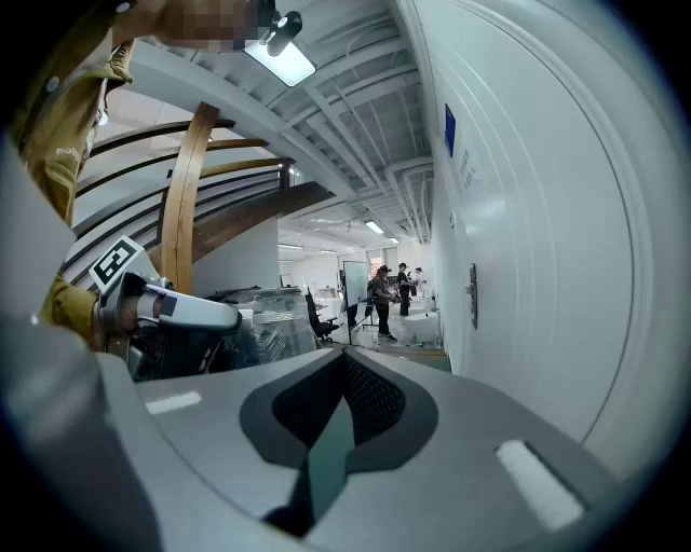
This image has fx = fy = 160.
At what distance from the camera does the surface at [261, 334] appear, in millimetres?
1098

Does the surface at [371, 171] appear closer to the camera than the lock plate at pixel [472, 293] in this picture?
No.

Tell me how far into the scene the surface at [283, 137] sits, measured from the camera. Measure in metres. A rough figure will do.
1.16

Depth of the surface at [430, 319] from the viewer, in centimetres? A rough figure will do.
290

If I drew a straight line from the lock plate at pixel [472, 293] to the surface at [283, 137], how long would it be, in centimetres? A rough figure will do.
185

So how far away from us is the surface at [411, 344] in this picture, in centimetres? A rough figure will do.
291

